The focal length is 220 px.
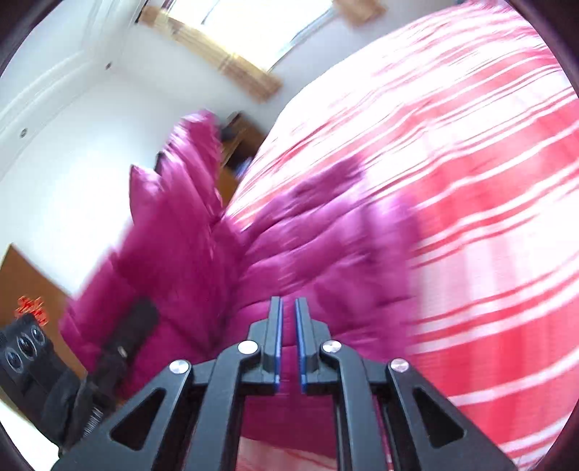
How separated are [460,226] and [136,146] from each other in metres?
2.529

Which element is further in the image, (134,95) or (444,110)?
(134,95)

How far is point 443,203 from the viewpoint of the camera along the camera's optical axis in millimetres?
148

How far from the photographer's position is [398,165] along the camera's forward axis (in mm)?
215

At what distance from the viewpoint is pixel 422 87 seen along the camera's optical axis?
245 millimetres

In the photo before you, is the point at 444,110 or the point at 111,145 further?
the point at 111,145

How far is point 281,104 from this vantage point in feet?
6.316

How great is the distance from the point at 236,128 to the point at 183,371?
7.728 feet

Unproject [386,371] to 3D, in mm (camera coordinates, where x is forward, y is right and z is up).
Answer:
(64, 37, -44)

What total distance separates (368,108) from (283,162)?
24.2 centimetres

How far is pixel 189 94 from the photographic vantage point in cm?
192.1

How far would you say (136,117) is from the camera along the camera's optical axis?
5.754 feet

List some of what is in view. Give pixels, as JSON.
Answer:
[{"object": "jacket", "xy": [296, 250]}, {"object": "bed", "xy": [489, 181]}]

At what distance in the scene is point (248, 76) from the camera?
1628 millimetres

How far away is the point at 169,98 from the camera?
1982 mm

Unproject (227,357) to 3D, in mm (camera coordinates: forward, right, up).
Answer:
(71, -20, -39)

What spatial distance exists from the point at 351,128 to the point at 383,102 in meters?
0.086

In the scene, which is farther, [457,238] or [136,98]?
[136,98]
